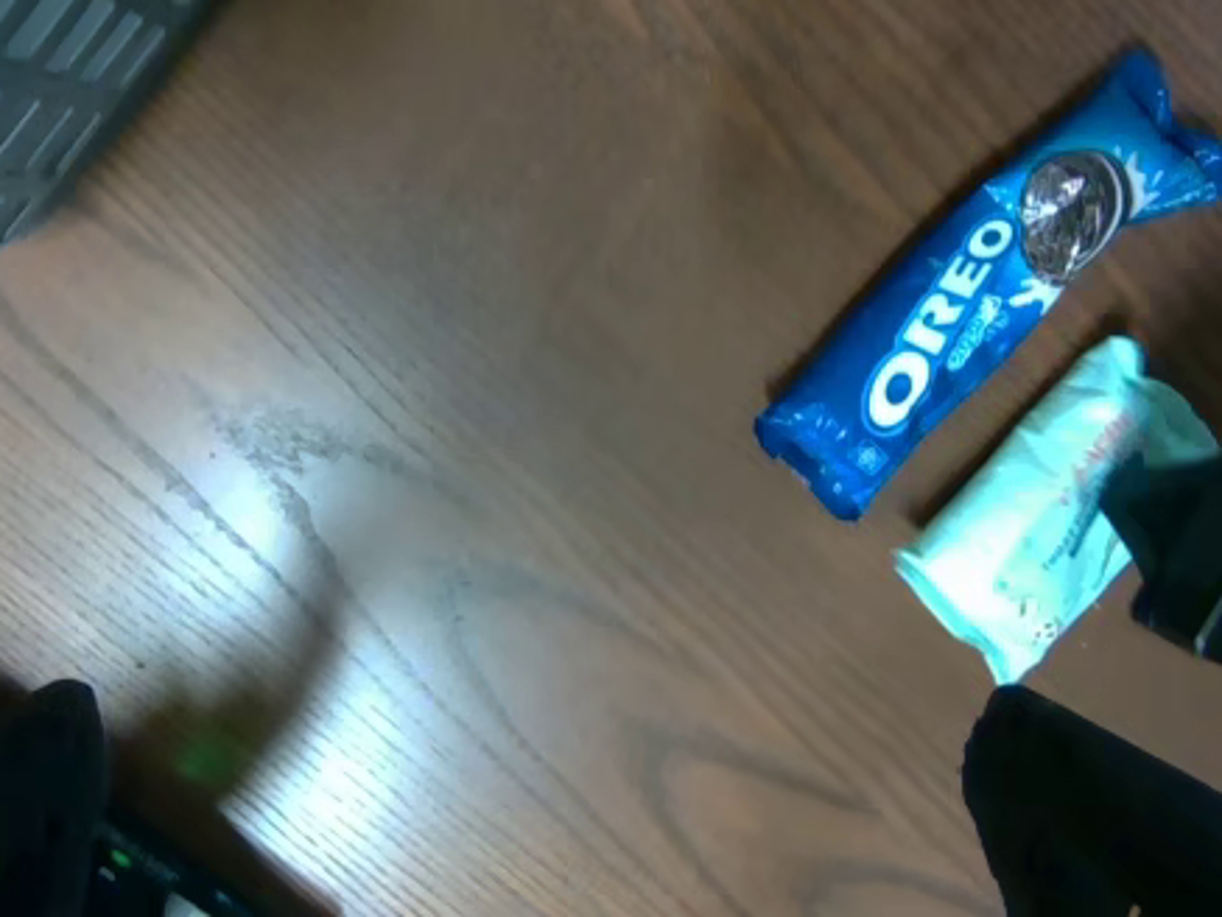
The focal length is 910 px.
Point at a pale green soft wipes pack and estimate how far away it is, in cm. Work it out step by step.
Pixel: (1016, 557)
Edge pixels: (948, 628), (1170, 391)
Size in the image = sqrt((1170 - 948)^2 + (628 - 391)^2) = 325 px
Actual size: about 12.3 cm
Distance from the camera = focal length * actual size / size in the image = 910 * 12.3 / 325 = 34.4 cm
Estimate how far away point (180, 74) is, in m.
0.349
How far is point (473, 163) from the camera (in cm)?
35.3
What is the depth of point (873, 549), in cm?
37.6
